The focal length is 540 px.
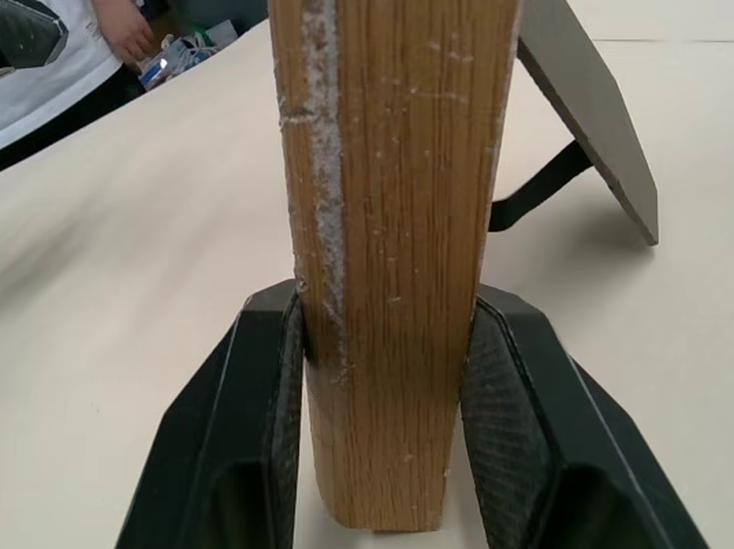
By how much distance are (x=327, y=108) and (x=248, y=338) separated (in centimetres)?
3.1

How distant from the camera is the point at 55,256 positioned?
32.4cm

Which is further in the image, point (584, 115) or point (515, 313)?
point (584, 115)

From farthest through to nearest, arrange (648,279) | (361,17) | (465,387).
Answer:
(648,279) > (465,387) > (361,17)

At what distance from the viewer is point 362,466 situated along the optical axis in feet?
0.323

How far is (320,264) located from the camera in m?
0.076

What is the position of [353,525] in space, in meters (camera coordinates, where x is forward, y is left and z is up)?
(0.111, 0.003, -0.052)

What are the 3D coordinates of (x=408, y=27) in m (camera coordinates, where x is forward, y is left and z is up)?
(0.064, -0.005, 0.029)

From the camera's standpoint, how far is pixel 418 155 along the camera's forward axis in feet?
0.229

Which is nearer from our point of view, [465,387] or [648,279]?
[465,387]

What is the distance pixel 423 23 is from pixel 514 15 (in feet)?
0.038

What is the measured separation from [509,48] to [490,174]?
0.61 inches

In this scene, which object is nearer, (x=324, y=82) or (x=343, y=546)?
(x=324, y=82)

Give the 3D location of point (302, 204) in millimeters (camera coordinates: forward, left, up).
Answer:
(73, 9, 9)

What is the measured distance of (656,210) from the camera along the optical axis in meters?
0.153

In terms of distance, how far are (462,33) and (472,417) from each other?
54 mm

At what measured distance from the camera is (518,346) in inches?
2.78

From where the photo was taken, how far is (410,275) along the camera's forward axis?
76 millimetres

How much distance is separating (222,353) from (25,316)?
267 mm

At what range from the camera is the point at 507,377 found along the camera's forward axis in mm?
70

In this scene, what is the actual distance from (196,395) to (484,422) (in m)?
0.040

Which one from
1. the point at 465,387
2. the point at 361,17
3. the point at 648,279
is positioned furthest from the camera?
the point at 648,279

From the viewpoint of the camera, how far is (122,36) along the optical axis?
0.890 m
